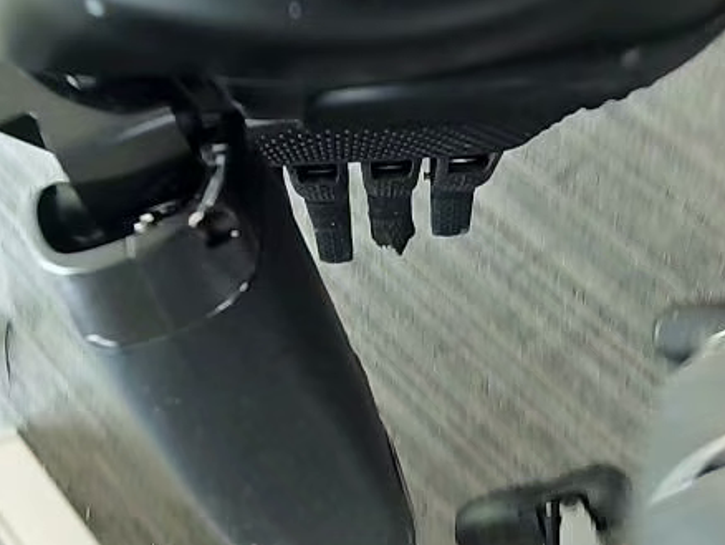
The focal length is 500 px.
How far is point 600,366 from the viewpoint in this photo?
570mm

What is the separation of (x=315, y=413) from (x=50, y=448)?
92.3cm

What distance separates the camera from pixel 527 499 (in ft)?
1.885

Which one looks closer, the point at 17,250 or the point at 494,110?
the point at 494,110

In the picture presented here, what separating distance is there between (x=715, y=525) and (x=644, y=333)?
394 mm

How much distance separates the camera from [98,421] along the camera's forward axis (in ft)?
2.515

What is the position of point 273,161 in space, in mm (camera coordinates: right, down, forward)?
(-13, -16, 74)

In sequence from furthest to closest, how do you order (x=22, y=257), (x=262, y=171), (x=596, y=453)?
(x=22, y=257), (x=596, y=453), (x=262, y=171)

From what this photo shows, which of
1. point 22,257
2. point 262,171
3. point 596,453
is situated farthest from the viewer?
point 22,257

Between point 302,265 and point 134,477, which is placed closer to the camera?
point 302,265

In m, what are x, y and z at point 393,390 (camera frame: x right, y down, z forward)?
(0.038, 0.151, 0.634)

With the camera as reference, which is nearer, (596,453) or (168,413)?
(168,413)

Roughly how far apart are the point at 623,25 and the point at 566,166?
579 millimetres

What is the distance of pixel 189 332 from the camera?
0.065m

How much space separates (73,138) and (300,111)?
27 mm

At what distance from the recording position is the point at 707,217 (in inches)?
21.70

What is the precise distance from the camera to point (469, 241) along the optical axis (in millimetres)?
618

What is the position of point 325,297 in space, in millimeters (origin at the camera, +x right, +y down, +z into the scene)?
(-6, 4, 83)

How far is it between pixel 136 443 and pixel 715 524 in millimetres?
747

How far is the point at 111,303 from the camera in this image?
0.062m

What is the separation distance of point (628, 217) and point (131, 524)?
2.648ft

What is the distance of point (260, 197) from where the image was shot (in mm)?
67

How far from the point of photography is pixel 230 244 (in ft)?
0.205
